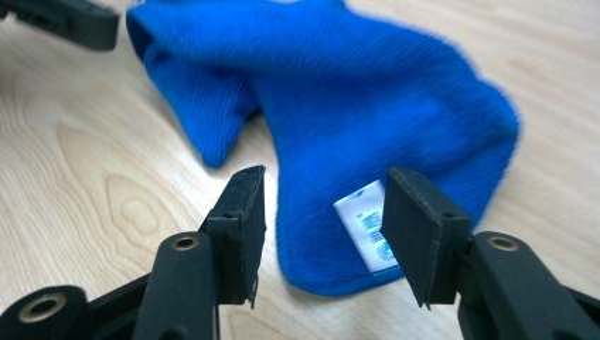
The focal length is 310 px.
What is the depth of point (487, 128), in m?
0.131
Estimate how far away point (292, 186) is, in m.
0.145
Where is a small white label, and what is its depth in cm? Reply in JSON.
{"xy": [368, 224], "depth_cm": 12.8}
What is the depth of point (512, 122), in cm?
13.0
